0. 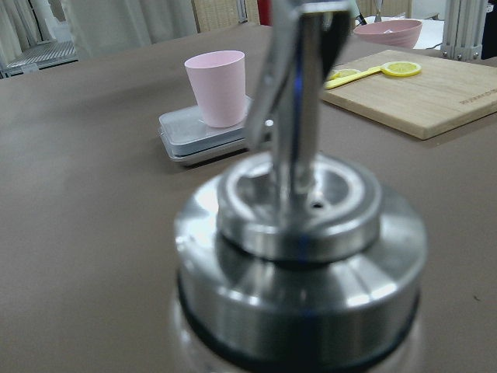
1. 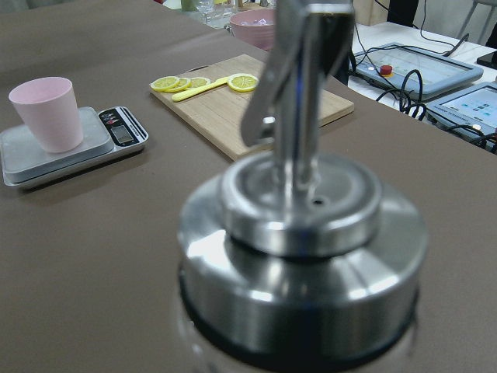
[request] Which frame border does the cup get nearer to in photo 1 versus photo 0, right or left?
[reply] left
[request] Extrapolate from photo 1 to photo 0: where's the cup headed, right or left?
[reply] right
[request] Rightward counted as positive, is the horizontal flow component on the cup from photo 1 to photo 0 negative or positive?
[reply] positive
